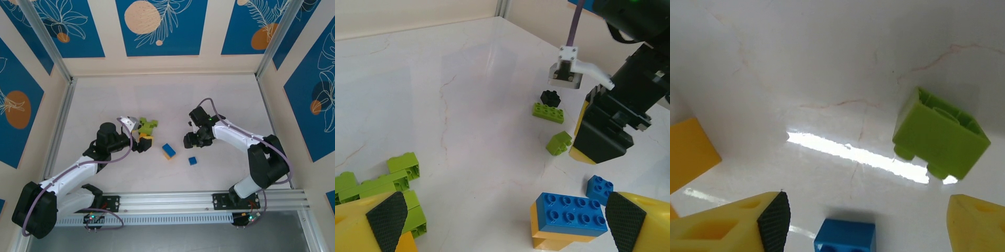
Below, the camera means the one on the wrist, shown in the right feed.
| fingertip approach offset of the small blue brick at 845,247 (cm) | 2.1 |
| sideways and up-down end effector shift to the small blue brick at 845,247 (cm) | 1.1 left, then 5.3 down |
| the tipped lime brick at 940,133 distance along gripper axis (cm) | 1.3 |
